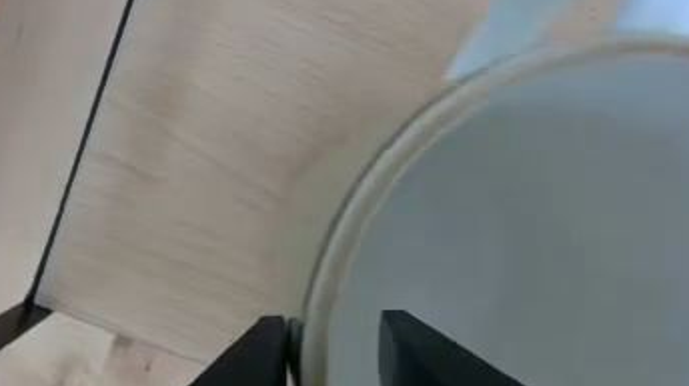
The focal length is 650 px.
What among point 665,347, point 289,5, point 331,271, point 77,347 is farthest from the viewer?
point 77,347

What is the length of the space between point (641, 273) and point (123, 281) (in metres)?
0.16

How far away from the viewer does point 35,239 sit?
0.811ft

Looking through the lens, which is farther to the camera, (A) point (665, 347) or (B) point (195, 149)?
(B) point (195, 149)

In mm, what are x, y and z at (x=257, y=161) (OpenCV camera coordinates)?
(-29, -10, 212)

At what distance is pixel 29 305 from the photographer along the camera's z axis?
20.5 centimetres

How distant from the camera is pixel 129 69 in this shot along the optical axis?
0.675ft

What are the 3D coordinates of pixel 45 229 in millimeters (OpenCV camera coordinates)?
(-120, 14, 247)

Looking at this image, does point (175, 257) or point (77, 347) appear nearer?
point (175, 257)

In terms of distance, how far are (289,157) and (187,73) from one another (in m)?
0.04

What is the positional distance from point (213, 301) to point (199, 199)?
1.38 inches

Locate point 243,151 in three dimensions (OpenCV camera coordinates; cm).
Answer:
(-3.4, -1.4, 21.1)

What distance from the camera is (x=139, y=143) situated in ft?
0.68

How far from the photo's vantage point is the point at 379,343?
0.342 ft

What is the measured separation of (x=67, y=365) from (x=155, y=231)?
0.294ft

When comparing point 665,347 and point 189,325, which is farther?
point 189,325

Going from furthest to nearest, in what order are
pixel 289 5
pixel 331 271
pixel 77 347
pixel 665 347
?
pixel 77 347, pixel 289 5, pixel 665 347, pixel 331 271

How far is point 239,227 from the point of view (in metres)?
0.21

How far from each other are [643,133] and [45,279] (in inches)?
7.27

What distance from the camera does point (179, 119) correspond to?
208 millimetres

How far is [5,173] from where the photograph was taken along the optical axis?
244 millimetres

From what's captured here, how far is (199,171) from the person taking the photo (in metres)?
0.21

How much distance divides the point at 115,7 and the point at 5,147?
0.231ft
